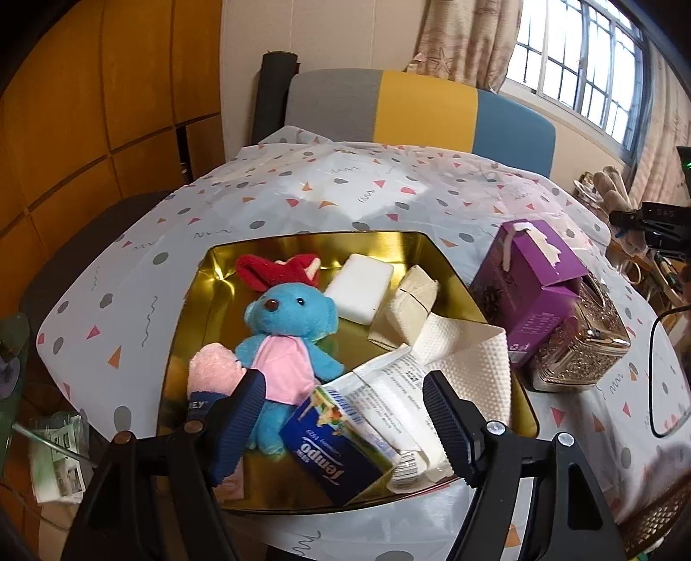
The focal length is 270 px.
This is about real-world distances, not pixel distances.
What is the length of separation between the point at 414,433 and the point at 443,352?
111mm

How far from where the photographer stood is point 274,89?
2.817 feet

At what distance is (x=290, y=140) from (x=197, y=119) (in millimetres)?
578

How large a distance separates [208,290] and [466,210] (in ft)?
1.86

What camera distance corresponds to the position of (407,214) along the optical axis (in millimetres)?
476

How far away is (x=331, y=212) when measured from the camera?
0.43m

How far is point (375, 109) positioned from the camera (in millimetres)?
805

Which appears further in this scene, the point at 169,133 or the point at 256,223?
the point at 169,133

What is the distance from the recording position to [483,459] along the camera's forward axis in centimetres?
6.2

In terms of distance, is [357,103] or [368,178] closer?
[368,178]

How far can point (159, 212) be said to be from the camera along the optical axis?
48.9cm

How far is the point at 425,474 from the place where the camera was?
0.15 metres

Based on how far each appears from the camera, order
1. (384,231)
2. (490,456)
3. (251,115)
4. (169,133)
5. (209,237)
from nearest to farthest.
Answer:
(490,456)
(384,231)
(209,237)
(169,133)
(251,115)

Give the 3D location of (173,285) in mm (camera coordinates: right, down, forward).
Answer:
(-236, -23, 315)

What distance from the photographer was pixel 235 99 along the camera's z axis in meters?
1.03

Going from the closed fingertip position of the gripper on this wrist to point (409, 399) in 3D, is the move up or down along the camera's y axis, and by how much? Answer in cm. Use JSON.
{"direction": "down", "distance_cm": 3.6}

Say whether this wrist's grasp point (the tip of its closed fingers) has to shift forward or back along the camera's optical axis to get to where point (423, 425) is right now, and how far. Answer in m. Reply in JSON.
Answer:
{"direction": "forward", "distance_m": 0.033}

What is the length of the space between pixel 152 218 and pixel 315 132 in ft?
2.35

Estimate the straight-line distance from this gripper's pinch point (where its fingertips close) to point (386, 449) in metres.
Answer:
0.07

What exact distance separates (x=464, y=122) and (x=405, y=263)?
82.9cm

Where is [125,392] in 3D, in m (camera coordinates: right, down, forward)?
(-0.228, 0.096, 0.196)

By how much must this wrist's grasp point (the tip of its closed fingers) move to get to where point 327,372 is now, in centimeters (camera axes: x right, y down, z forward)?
(-1.3, 2.5, 8.8)

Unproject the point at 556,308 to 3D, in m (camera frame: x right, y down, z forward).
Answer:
(0.190, 0.006, 0.180)

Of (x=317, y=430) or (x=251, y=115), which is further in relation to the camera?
(x=251, y=115)

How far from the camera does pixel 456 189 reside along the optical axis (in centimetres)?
65.6

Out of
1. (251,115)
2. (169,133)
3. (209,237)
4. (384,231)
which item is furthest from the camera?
(251,115)

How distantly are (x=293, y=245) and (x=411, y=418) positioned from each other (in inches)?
9.30
